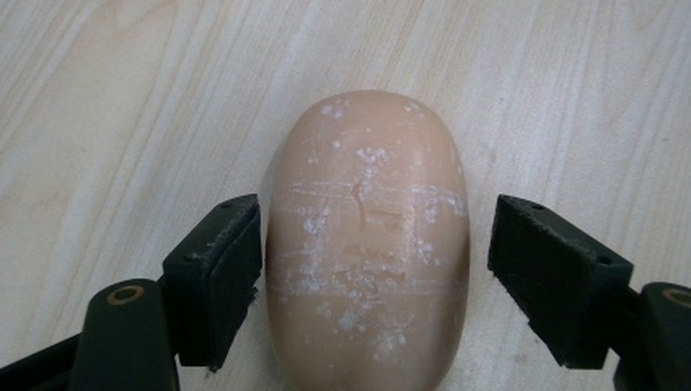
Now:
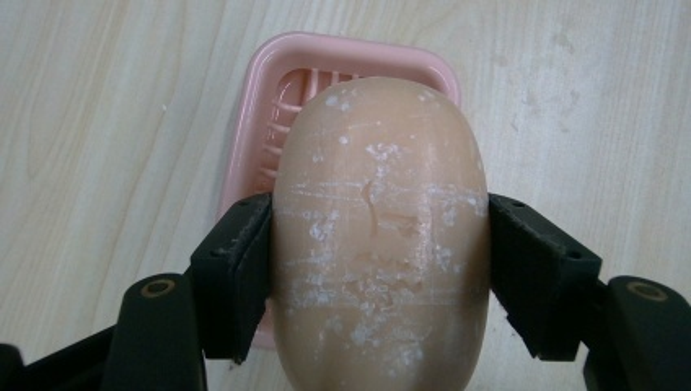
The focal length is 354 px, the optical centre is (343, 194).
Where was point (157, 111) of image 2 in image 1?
out of view
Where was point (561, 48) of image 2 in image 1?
out of view
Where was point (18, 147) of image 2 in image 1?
out of view
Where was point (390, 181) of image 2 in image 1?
moved
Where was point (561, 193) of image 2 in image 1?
out of view
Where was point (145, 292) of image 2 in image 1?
on the gripper
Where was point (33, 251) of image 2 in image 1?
out of view
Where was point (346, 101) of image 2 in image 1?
moved
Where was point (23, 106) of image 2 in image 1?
out of view
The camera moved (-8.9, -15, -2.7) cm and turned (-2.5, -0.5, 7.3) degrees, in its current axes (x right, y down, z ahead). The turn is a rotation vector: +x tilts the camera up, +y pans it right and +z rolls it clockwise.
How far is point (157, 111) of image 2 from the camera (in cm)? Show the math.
Match in image 1: out of view, so can't triangulate
Estimated depth ~ 17.1 cm
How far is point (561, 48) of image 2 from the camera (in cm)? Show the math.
Match in image 1: out of view, so can't triangulate
Estimated depth ~ 17.0 cm
